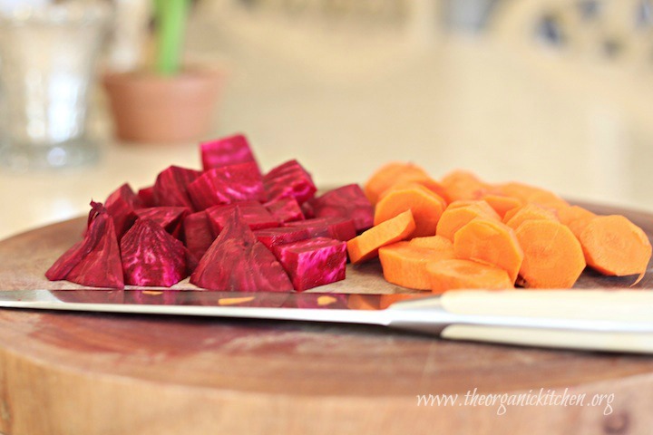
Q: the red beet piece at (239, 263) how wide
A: approximately 1.3 inches
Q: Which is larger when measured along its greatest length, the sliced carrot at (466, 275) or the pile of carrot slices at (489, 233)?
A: the pile of carrot slices
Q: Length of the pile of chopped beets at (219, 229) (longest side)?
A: approximately 5.0 inches
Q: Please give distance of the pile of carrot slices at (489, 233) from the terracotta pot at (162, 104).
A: approximately 22.1 inches
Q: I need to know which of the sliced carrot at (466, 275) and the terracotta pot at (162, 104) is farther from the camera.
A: the terracotta pot
